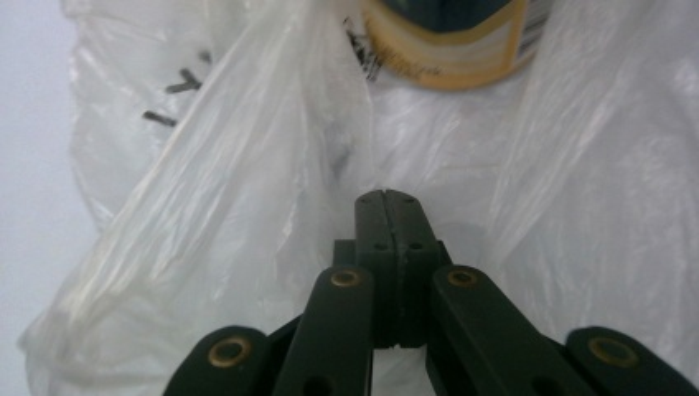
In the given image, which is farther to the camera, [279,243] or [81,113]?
[81,113]

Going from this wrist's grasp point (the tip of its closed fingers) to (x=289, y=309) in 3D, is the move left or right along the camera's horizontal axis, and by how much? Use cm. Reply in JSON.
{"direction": "left", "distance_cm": 2.6}

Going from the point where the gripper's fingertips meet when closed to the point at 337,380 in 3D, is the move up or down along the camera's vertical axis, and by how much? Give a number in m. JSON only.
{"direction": "down", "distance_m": 0.017}

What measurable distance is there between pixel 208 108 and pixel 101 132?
0.159 feet

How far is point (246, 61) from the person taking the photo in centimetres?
11.4

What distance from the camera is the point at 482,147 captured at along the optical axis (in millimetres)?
95

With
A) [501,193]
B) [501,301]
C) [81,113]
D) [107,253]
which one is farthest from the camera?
[81,113]

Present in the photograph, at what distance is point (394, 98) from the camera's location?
10.2cm

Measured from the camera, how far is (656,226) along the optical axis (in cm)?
8.3

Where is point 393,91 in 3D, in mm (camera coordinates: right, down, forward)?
(12, -30, 102)

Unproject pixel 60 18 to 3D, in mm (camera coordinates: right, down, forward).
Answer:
(-126, -78, 155)

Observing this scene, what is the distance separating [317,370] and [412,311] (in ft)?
0.108

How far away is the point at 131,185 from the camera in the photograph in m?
0.120

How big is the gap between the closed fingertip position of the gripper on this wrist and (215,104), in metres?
0.065

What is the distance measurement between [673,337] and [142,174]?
0.152m

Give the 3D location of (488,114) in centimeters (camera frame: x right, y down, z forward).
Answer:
(3.7, -2.3, 9.6)

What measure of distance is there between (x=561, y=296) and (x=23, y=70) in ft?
0.718

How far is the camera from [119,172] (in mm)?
123

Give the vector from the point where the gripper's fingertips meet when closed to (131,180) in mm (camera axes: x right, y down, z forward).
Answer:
(-84, -13, 7)

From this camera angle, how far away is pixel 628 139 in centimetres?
8.8

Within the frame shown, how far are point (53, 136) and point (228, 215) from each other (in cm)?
9.9

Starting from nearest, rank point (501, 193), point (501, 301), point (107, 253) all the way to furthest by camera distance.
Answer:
point (501, 301)
point (501, 193)
point (107, 253)

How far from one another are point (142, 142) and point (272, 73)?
5.2 cm

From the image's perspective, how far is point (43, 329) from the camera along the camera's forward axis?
115mm

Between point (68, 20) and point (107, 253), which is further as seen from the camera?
point (68, 20)

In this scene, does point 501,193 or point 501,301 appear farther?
point 501,193

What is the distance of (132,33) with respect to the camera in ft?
0.446
